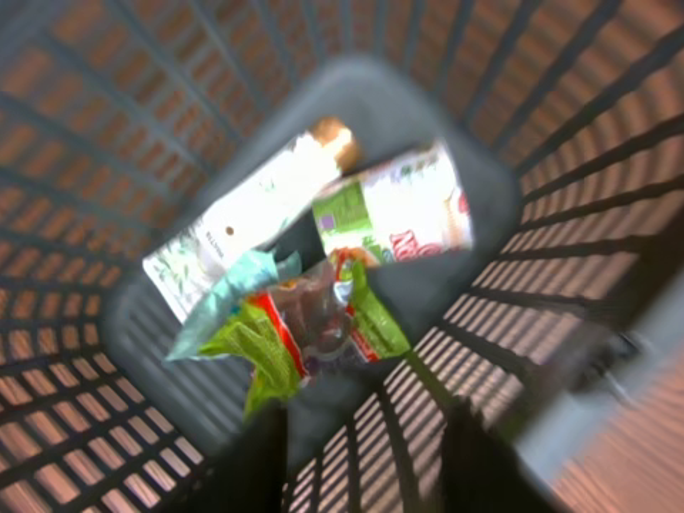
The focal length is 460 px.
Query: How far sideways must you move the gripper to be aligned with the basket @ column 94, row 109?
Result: Left: 15.2 cm.
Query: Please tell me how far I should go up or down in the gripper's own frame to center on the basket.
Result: Up: 3.3 cm.
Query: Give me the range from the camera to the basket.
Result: Around 26.6 cm.
